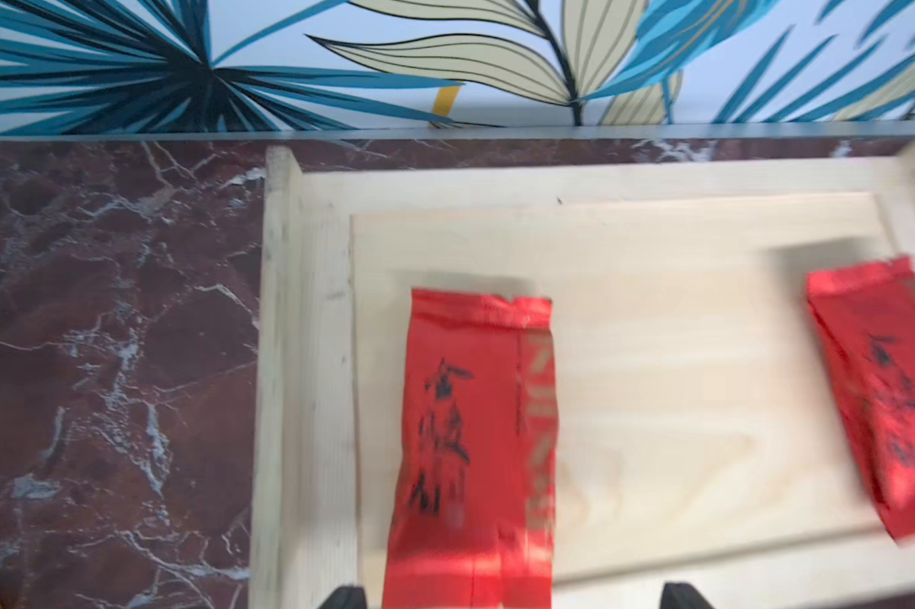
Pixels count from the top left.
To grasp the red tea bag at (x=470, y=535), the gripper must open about 5.2 centimetres.
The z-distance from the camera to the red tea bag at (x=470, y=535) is 14.5 centimetres.
